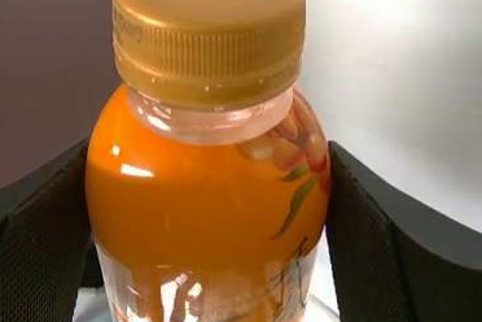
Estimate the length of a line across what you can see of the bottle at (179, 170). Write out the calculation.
Physical span ≈ 5.7 cm
Edge pixels: (86, 170), (329, 170)
Span in pixels = 329 - 86 = 243 px
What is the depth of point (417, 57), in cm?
20.9
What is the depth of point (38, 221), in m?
0.10
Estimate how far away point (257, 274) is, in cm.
11.3
